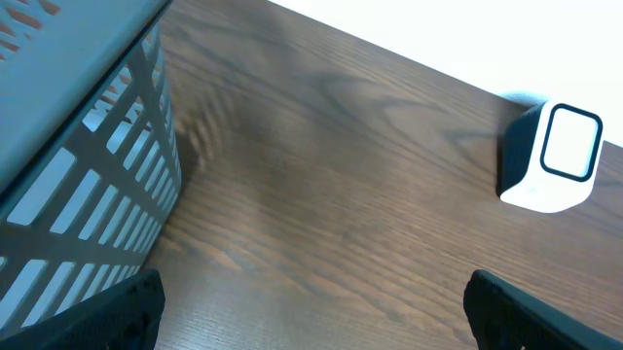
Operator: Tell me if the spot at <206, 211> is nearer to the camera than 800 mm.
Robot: Yep
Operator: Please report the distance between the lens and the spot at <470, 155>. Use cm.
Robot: Around 43.3 cm
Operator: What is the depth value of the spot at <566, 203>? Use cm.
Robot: Around 39.1 cm
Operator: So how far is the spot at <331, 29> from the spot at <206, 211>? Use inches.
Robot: Around 12.2 in
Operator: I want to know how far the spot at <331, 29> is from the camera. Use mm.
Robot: Around 457 mm
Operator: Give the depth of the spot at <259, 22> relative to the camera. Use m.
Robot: Around 0.437 m
